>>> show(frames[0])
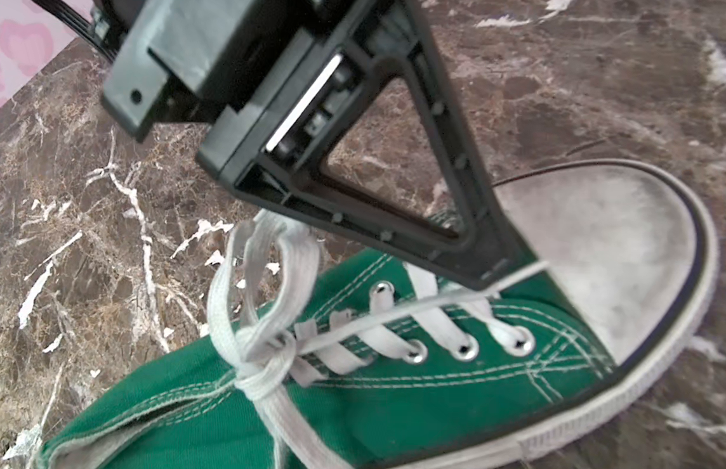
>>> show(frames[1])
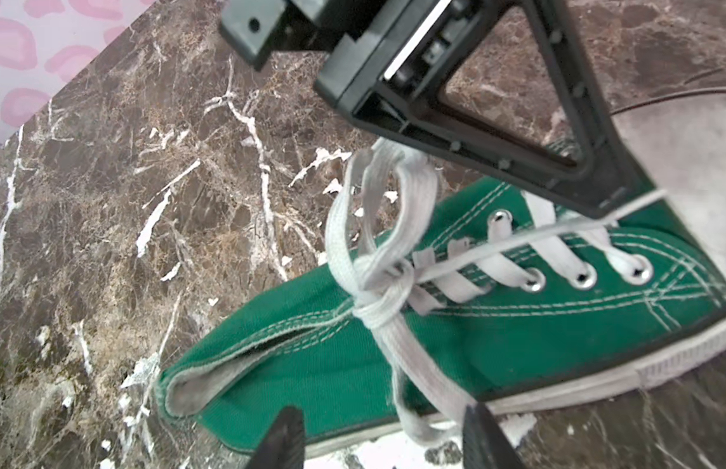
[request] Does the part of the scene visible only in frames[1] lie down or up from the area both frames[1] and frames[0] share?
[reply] down
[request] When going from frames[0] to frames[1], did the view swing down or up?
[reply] down
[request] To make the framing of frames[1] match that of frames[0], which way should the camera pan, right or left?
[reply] right
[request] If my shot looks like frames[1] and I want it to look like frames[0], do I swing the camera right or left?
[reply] right
